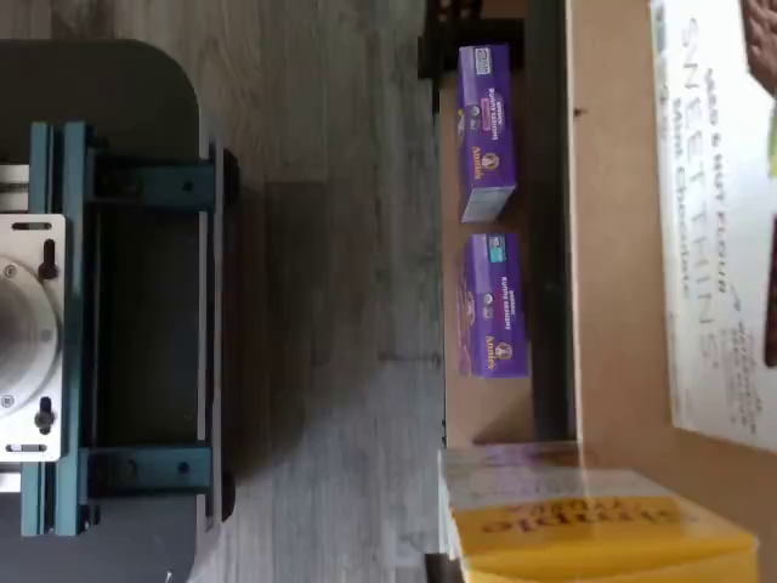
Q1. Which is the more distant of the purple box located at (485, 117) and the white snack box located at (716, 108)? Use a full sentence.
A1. Of the purple box located at (485, 117) and the white snack box located at (716, 108), the one farther from the camera is the purple box.

